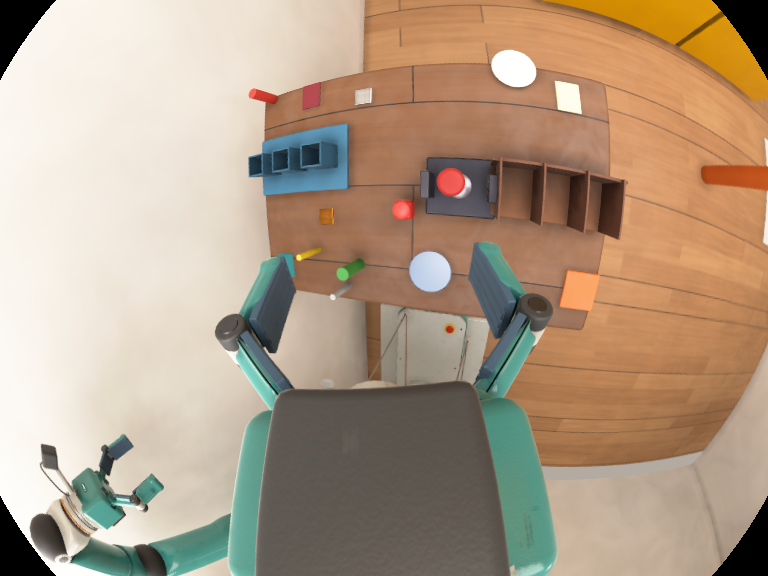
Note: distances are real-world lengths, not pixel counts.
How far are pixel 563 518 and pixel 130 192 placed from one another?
266.0 centimetres

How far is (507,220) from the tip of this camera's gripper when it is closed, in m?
0.278

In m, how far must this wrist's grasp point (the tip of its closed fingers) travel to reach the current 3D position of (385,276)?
0.295

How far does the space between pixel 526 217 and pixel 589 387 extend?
1422mm

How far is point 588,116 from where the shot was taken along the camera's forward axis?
0.768ft

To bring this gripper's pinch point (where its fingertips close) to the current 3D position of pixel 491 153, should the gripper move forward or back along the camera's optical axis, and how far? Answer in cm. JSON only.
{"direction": "forward", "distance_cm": 17.4}

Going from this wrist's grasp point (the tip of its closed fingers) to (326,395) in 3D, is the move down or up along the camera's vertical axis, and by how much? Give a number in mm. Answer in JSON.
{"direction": "down", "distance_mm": 27}

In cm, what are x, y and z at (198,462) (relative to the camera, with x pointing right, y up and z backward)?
(-48.3, -45.4, -45.7)

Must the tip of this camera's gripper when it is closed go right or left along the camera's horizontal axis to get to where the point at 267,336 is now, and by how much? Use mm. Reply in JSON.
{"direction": "left", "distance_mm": 48}

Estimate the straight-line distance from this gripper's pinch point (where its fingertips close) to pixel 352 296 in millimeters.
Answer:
337

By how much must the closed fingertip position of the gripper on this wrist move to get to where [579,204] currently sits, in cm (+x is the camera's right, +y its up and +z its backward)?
(24.0, 9.0, -11.1)

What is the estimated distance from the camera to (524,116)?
27.3 centimetres

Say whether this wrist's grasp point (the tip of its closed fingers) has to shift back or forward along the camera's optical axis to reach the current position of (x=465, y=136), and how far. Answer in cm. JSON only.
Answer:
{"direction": "forward", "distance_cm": 17.8}

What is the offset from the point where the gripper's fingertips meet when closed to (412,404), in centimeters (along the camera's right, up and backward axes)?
(0.6, -2.7, 10.2)

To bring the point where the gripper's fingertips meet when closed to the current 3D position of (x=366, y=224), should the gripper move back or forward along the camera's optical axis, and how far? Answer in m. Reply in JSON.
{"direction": "forward", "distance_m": 0.276}

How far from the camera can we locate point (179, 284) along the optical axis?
1.434 ft

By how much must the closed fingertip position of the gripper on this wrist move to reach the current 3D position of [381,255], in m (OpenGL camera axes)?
(-0.002, 0.041, -0.285)

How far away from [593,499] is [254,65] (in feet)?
10.059

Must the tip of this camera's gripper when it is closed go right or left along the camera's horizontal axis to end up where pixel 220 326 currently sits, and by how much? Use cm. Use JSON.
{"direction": "left", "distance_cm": 6.4}

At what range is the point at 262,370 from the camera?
0.078 m
